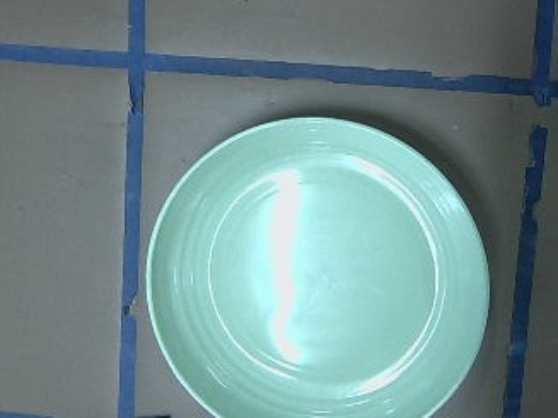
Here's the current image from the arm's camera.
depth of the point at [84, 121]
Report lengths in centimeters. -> About 50.2 centimeters.
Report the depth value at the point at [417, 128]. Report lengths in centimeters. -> Somewhere near 46.6 centimeters.
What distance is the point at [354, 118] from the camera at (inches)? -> About 18.6 inches.
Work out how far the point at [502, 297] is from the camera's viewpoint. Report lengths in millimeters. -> Roughly 478 millimeters from the viewpoint.
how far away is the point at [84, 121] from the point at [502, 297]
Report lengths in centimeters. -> Straight line: 28.0 centimeters.
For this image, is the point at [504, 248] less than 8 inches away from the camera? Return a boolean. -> False
